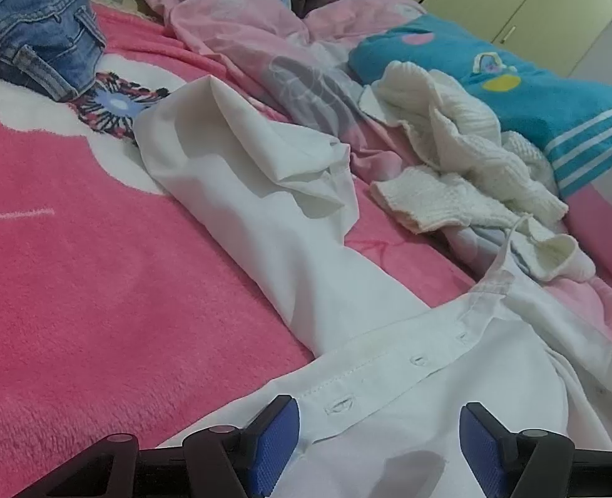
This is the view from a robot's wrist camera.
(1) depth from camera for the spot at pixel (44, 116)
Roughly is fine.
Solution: Somewhere near 0.23 m.
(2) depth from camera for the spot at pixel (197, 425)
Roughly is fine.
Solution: Somewhere near 0.13 m.
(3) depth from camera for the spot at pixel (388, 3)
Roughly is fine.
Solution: Somewhere near 0.95 m.
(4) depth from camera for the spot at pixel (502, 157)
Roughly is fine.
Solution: Somewhere near 0.45 m.
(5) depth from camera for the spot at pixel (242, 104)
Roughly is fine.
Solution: Somewhere near 0.25 m.
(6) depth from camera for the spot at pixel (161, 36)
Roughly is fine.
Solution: Somewhere near 0.55 m.
